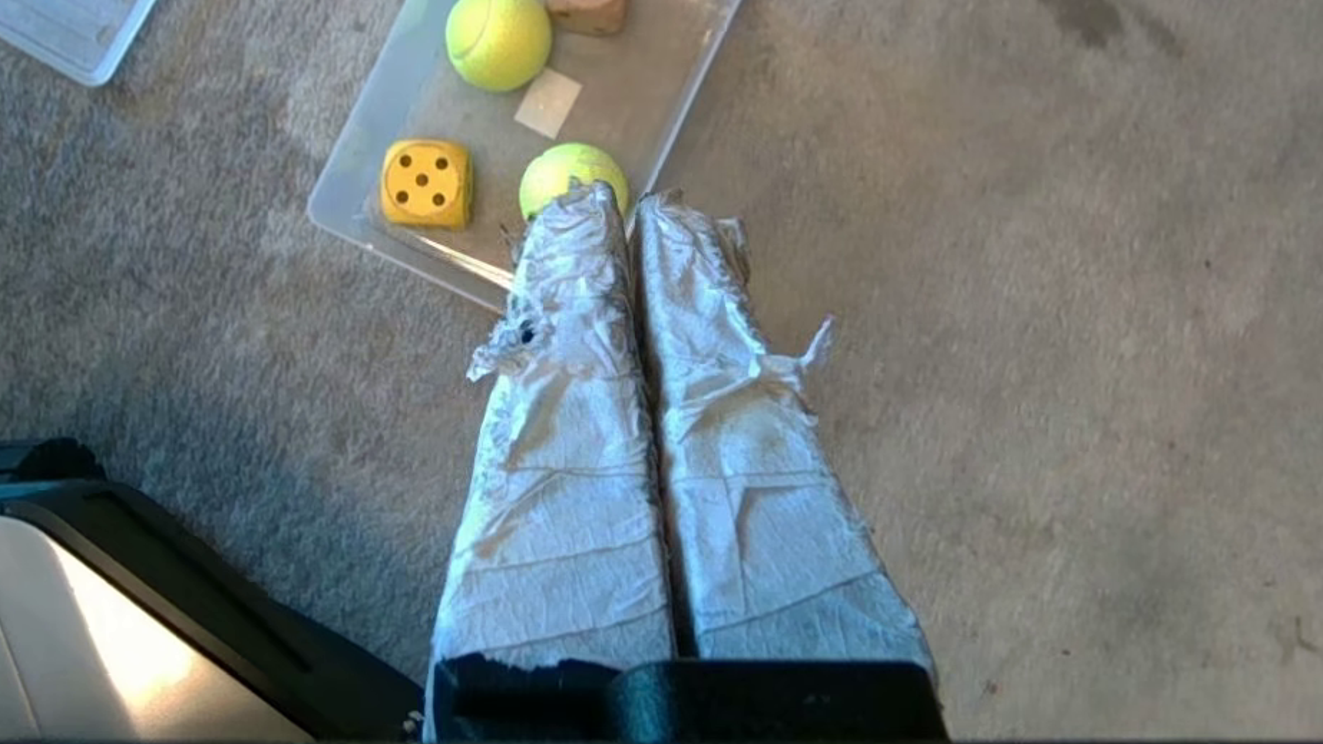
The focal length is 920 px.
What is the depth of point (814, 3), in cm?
60.0
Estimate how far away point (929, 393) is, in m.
0.592
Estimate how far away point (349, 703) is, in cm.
39.9
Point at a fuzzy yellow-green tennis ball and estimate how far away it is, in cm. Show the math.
Location: (495, 19)
Opposite edges: (446, 35), (551, 35)
Size in pixels = 551 − 446 = 105 px
Actual size ≈ 6.3 cm
Depth = focal length × actual size ÷ size in pixels = 920 × 6.3 ÷ 105 = 55.2 cm
